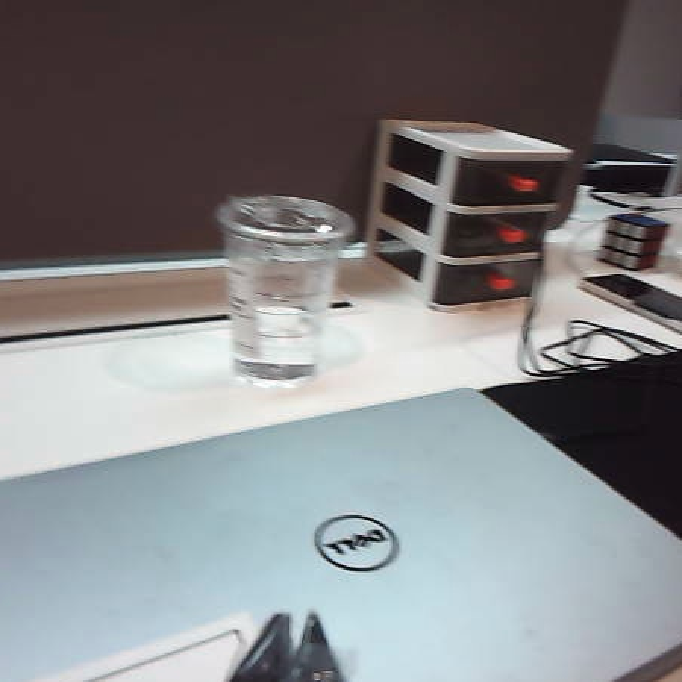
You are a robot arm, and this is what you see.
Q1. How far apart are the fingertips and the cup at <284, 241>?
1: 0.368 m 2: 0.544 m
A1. 1

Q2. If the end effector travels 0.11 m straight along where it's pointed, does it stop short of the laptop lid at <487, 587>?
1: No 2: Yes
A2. 2

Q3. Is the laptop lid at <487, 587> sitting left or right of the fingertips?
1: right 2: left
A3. 1

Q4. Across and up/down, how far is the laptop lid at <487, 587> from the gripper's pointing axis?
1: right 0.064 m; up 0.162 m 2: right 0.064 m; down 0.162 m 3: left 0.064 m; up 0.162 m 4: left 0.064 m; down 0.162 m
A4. 2

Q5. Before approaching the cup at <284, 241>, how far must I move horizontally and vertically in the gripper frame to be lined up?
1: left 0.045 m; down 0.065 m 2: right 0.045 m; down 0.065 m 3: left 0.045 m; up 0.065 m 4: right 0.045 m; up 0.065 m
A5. 1

